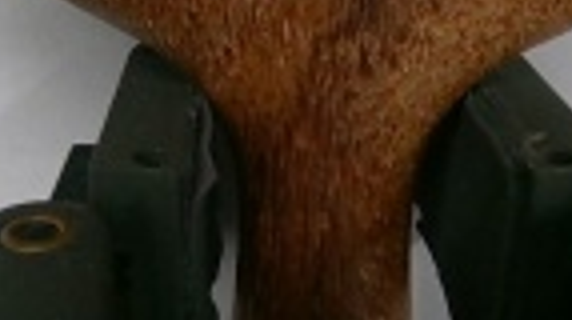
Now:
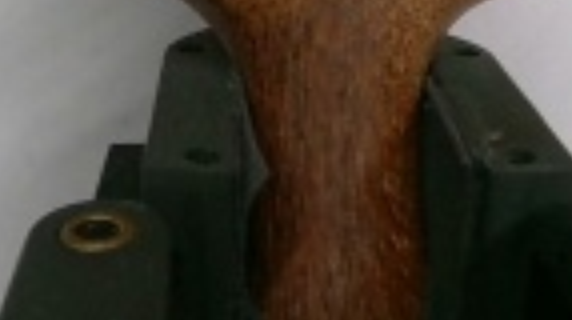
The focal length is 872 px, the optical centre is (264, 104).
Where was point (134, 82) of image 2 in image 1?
out of view
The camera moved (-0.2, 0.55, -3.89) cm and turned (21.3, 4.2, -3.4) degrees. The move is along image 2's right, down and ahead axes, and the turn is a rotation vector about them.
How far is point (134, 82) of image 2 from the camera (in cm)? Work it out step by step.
Match in image 1: out of view, so can't triangulate
Depth ≈ 15.2 cm
